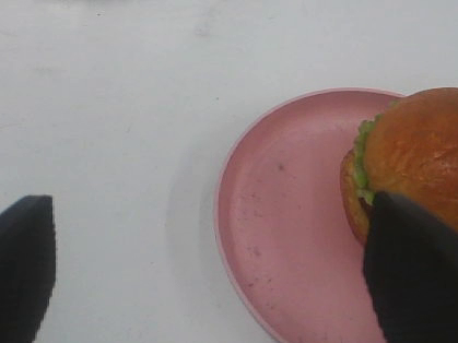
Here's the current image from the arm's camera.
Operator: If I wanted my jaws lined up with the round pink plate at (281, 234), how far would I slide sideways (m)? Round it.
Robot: 0.05 metres to the right.
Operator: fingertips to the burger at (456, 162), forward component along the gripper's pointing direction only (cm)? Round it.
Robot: 14 centimetres.
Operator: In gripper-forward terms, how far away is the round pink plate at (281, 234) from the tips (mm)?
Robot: 208 millimetres.
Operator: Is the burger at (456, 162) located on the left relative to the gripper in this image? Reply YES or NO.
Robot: NO.
